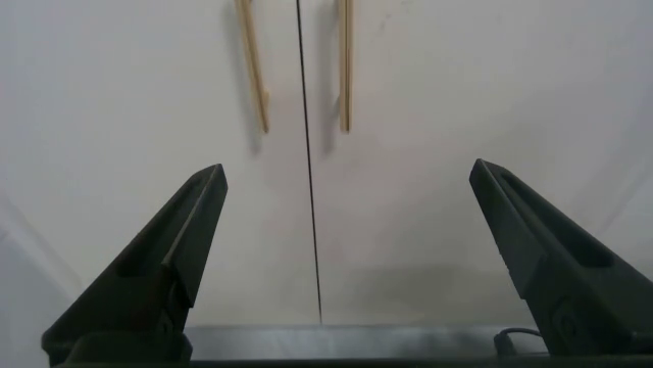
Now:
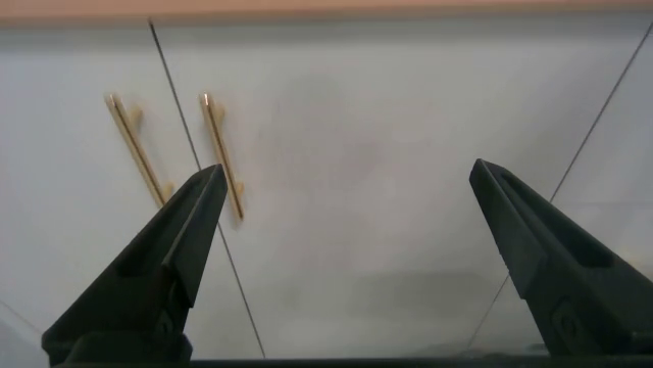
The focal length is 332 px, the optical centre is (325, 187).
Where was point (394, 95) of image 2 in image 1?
[511, 83]
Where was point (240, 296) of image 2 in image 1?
[315, 282]
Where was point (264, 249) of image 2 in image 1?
[353, 233]
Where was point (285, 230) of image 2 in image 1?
[378, 213]
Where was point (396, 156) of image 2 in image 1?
[498, 141]
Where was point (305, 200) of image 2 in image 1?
[405, 184]
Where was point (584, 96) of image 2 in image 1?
out of view
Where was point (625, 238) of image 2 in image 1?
out of view
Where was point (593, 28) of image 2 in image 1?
out of view
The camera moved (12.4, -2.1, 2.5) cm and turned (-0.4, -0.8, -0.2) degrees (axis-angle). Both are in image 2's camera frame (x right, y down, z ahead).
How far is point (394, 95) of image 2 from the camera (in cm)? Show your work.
Same point in image 1: (511, 83)
Lens distortion: small
Without the rotation = (511, 83) rotated by (0.4, 0.8, 0.2) degrees = (518, 80)
Disparity in x = 518 − 394 = 124 px
Pixels from centre = 518 − 325 = 193 px
Depth = (focal length × move right − pixels from centre × move ahead) / disparity = (332 × 12.4 − 193 × 2.5) / 124 = (4116.8 − 482.5) / 124 = 3634.3 / 124 = 29.3 cm
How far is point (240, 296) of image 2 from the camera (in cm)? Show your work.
Same point in image 1: (315, 282)
Lens distortion: small
Without the rotation = (315, 282) rotated by (0.4, 0.8, 0.2) degrees = (319, 279)
Disparity in x = 319 − 240 = 79 px
Pixels from centre = 319 − 325 = -6 px
Depth = (focal length × move right − pixels from centre × move ahead) / disparity = (332 × 12.4 − (-6) × 2.5) / 79 = (4116.8 − (-15)) / 79 = 4131.8 / 79 = 52.3 cm
